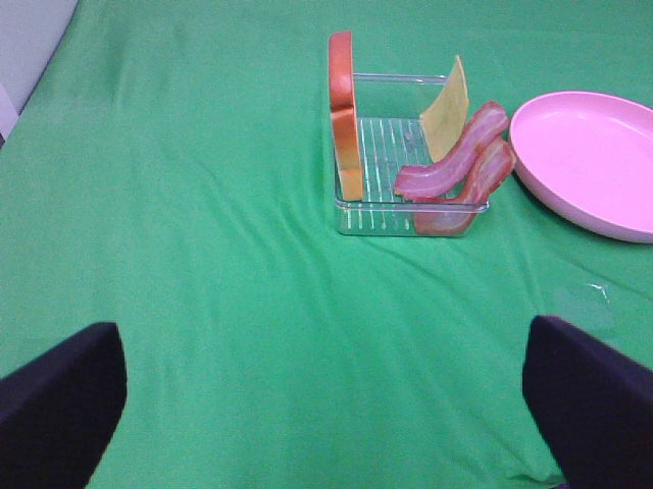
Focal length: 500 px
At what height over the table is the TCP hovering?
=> 24.7 centimetres
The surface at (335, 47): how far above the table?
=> 12.5 centimetres
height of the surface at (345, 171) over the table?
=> 4.2 centimetres
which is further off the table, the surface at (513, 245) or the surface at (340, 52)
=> the surface at (340, 52)
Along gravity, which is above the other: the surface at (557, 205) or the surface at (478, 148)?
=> the surface at (478, 148)
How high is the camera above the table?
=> 36.0 centimetres
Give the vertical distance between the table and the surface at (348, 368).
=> 0.0 centimetres
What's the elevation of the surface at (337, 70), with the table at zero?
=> 12.1 centimetres
